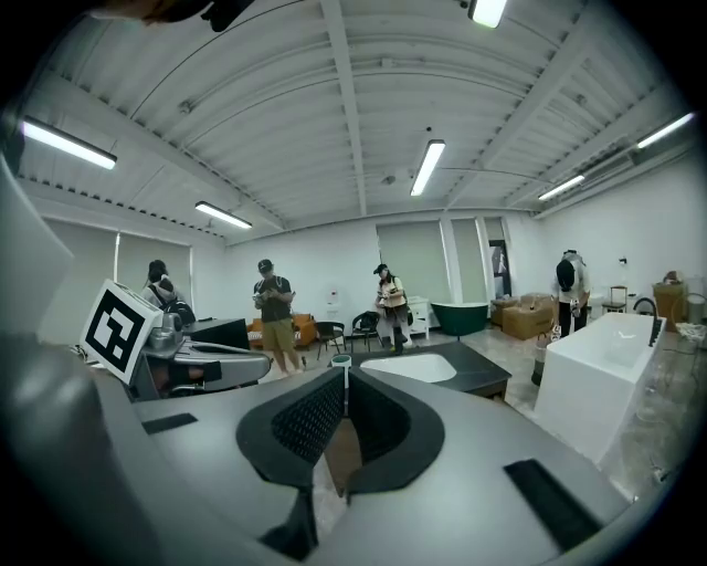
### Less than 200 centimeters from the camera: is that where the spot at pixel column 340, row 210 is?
no

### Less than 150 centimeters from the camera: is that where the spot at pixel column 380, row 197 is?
no

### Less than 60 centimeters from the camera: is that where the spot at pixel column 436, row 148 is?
no

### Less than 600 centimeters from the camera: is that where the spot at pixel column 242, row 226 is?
yes

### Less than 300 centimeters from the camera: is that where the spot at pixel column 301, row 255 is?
no

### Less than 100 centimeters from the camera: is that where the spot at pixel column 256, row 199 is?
no

